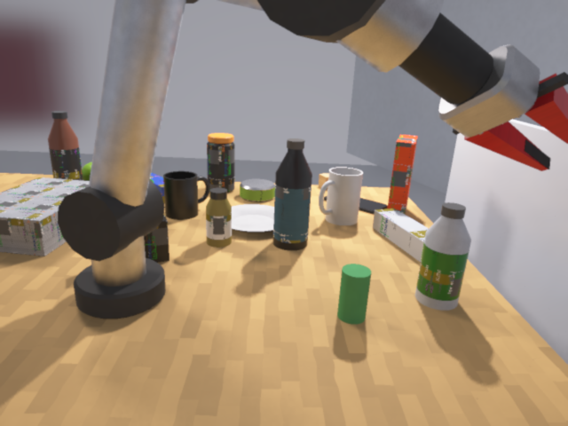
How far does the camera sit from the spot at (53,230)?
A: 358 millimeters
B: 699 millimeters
B
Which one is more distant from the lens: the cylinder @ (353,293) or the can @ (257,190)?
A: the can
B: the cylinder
A
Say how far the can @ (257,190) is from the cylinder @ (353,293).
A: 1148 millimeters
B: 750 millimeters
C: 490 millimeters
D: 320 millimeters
C
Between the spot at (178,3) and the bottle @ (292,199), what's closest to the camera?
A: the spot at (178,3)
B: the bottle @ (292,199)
A
